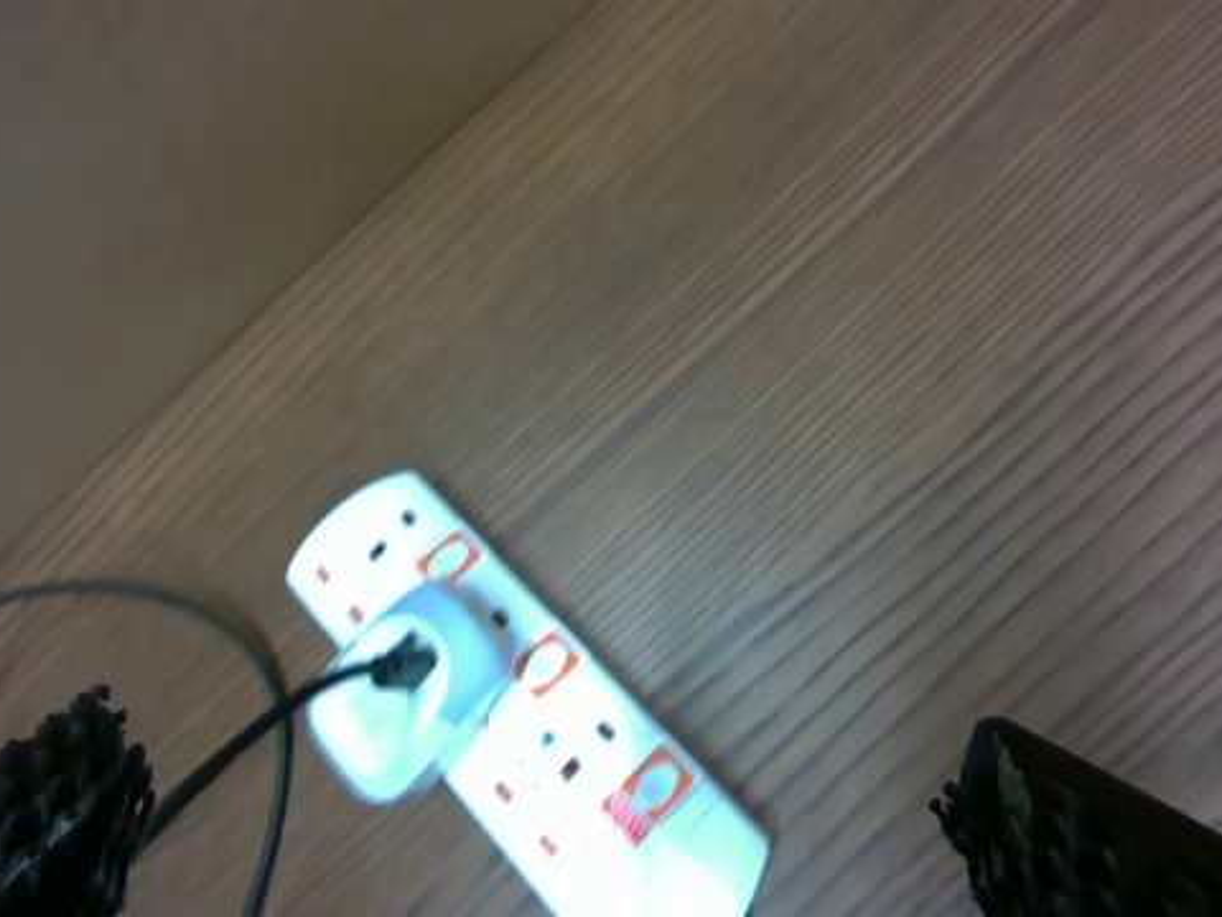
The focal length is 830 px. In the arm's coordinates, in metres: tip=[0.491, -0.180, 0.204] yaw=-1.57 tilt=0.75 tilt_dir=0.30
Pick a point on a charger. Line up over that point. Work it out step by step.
Charger: at (393, 734)
Going straight down, the gripper lands at: (725, 715)
Error right in the image ≈ -0.101 m
Error up in the image ≈ -0.007 m
Image right, in the arm's axes = (cos(yaw), sin(yaw)) = (cos(-1.57), sin(-1.57)) = (0.001, -1.000)
Image up, in the arm's axes = (-sin(yaw), cos(yaw)) = (1.000, 0.001)
Move = error right · image right + error up · image up = -0.101 · (0.001, -1.000) + (-0.007) · (1.000, 0.001) = (-0.007, 0.101) m
Target = tip + move = (0.491, -0.180) + (-0.007, 0.101) = (0.484, -0.079) m
Distance to move = √((-0.007)² + 0.101²) = 0.101 m
Already lined up (within 0.02 m)? 0.101 ≥ 0.02, so no
